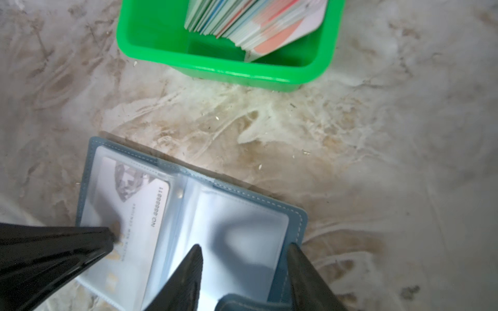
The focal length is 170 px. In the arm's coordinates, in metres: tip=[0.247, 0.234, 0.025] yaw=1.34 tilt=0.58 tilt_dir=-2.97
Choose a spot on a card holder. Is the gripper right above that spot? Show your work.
Card holder: at (173, 209)
Where the gripper would land: (250, 246)
Error right in the image ≈ -0.052 m
Error up in the image ≈ 0.017 m
Image right, in the arm's axes = (cos(yaw), sin(yaw)) = (cos(1.34), sin(1.34)) = (0.229, 0.973)
Image up, in the arm's axes = (-sin(yaw), cos(yaw)) = (-0.973, 0.229)
Move = error right · image right + error up · image up = -0.052 · (0.229, 0.973) + 0.017 · (-0.973, 0.229) = (-0.028, -0.047) m
Goal = tip + move = (0.247, 0.234) + (-0.028, -0.047) = (0.219, 0.187) m
Length of the move = √((-0.028)² + (-0.047)²) = 0.055 m
Lined up (within 0.02 m)? 0.055 ≥ 0.02, so no
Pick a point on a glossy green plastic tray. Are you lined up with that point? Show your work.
Glossy green plastic tray: at (153, 36)
Where the gripper would land: (250, 246)
Error right in the image ≈ -0.047 m
Error up in the image ≈ 0.110 m
Image right, in the arm's axes = (cos(yaw), sin(yaw)) = (cos(1.34), sin(1.34)) = (0.229, 0.973)
Image up, in the arm's axes = (-sin(yaw), cos(yaw)) = (-0.973, 0.229)
Move = error right · image right + error up · image up = -0.047 · (0.229, 0.973) + 0.110 · (-0.973, 0.229) = (-0.118, -0.021) m
Goal = tip + move = (0.247, 0.234) + (-0.118, -0.021) = (0.129, 0.213) m
Length of the move = √((-0.118)² + (-0.021)²) = 0.120 m
Lined up (within 0.02 m)? 0.120 ≥ 0.02, so no
